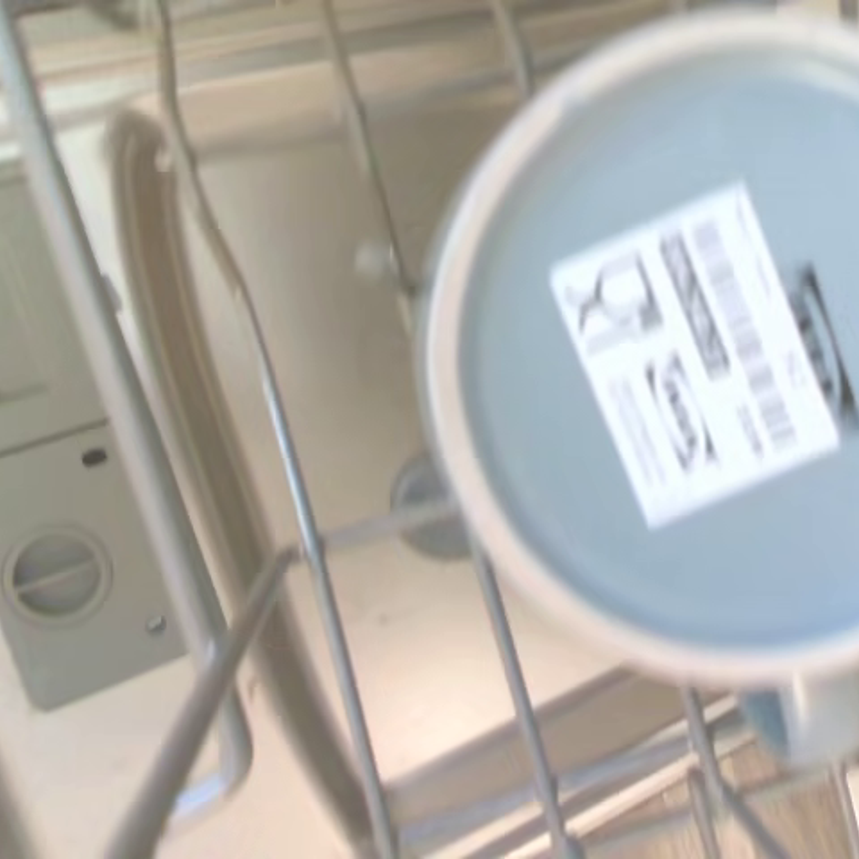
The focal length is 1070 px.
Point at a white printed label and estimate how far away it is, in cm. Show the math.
Pixel: (677, 314)
Edges: (643, 226), (747, 483)
Size in pixels = √((747 - 643)² + (483 - 226)²) = 277 px
Real size ≈ 3.3 cm
Distance from the camera = focal length × real size / size in pixels = 1070 × 3.3 / 277 = 12.7 cm
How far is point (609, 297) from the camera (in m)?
0.13
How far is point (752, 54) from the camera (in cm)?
12.1
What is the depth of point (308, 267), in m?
0.48
